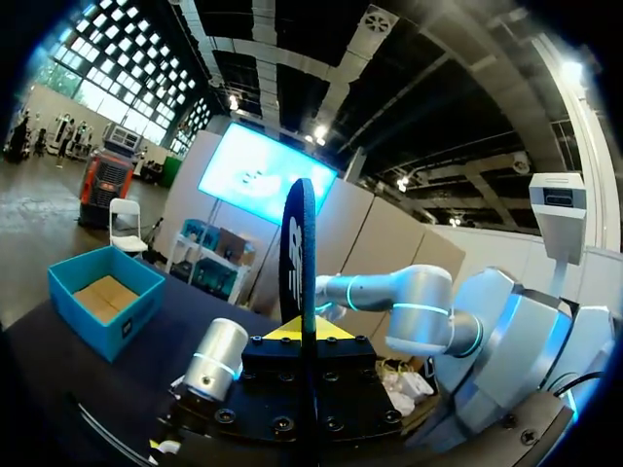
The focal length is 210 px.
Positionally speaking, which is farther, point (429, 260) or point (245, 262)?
point (429, 260)

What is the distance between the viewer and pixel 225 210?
2056 millimetres

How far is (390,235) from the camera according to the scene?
2.194 metres

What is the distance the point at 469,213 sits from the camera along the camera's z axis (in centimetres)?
674.6

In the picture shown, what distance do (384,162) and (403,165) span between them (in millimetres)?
789

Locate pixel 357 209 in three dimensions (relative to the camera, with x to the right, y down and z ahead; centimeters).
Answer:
(50.8, -30.5, 213.0)

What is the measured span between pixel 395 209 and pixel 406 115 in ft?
16.212

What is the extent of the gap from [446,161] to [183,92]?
11.255m

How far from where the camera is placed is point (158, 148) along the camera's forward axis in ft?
21.397

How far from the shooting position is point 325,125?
23.190 feet

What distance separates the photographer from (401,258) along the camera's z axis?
223.8 cm

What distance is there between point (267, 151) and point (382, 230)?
4.741 feet

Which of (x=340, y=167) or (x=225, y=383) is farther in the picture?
(x=340, y=167)

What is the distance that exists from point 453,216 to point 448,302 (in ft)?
30.683

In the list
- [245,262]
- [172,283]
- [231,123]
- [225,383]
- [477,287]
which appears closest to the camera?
[225,383]

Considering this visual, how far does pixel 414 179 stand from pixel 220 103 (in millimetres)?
9370

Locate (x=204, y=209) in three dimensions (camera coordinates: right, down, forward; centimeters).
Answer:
(-121.9, -33.5, 216.3)

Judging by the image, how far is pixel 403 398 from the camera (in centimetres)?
143.1

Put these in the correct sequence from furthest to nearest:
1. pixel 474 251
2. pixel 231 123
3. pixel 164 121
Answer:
1. pixel 164 121
2. pixel 474 251
3. pixel 231 123

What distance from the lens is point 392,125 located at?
5709mm

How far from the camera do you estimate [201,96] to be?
7.014 metres

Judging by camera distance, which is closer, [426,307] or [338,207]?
[426,307]

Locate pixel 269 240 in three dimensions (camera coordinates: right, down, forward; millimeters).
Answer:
(-419, 25, 2103)
